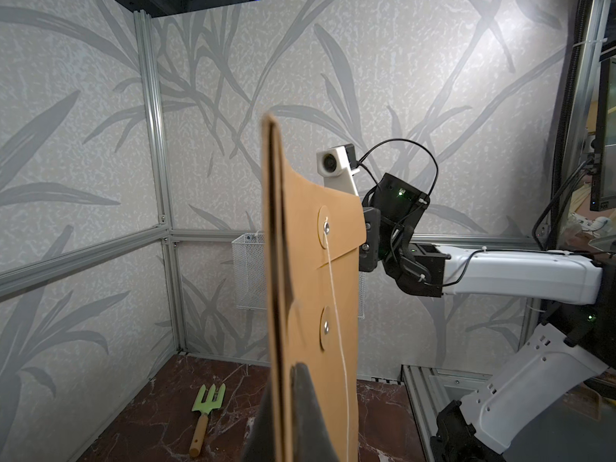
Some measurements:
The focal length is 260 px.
(1) In terms of depth, which comes first from the camera: the spot at (370,214) or the spot at (112,69)?
Solution: Of the two, the spot at (370,214) and the spot at (112,69), the one nearest the camera is the spot at (370,214).
(2) I'm wondering how far the spot at (573,202) is from the spot at (586,144). Roughly is fine.
Solution: From the spot at (586,144) to the spot at (573,202) it is 12 cm.
(3) Is distance camera to the spot at (586,144) smaller than 30 cm? True or false?
Solution: false
(4) For the spot at (143,55) and the spot at (19,125), how much farther from the camera is the first? Roughly is fine.
Solution: Measured from the camera, the spot at (143,55) sits behind the spot at (19,125) by 26 cm.
(5) depth from camera for the spot at (573,202)
Roughly is fine.
Solution: The depth of the spot at (573,202) is 59 cm.
(6) I'm checking: the spot at (356,103) further than 38 cm from the camera? True or false?
Solution: true
